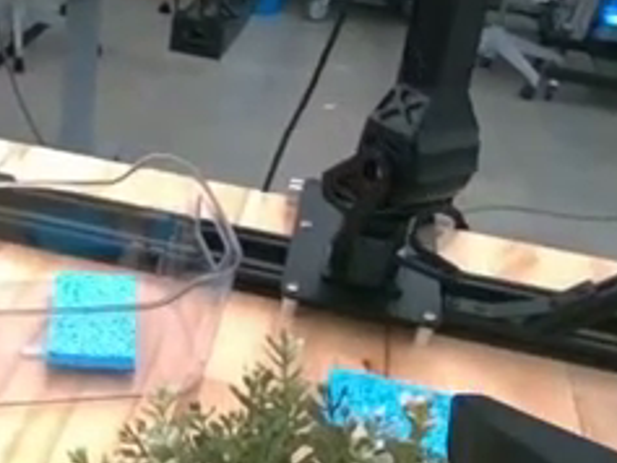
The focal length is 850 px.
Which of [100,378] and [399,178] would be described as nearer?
[100,378]

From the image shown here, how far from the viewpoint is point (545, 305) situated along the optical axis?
699 mm

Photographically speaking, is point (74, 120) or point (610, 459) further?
point (74, 120)

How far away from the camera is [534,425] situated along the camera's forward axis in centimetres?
10.1

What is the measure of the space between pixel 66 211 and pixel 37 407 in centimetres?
23.7

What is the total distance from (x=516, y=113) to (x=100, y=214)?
328.6cm

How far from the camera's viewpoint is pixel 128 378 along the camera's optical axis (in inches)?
22.29

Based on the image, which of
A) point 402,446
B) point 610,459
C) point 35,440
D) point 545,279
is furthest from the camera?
point 545,279

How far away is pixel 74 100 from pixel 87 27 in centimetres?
21.7

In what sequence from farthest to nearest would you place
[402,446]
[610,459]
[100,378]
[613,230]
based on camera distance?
1. [613,230]
2. [100,378]
3. [402,446]
4. [610,459]

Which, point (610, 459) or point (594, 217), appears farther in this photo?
point (594, 217)

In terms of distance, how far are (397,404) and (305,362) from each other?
0.077 m

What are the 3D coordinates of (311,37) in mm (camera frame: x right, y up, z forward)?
(-10, 909, 4130)

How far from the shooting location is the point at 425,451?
0.267 metres

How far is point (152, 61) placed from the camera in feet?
11.564

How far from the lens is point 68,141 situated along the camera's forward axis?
243.4 cm

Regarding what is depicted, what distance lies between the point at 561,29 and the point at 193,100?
1808 mm

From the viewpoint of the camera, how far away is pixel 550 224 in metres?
2.952

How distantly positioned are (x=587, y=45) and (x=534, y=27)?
0.781ft

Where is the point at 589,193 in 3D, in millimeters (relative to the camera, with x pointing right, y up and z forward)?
(963, 124, 3229)

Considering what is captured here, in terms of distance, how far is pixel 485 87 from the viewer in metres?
3.997

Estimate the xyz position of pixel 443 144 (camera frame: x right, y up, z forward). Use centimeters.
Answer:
(8.9, 5.9, 61.6)

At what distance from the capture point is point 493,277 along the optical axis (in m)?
0.756
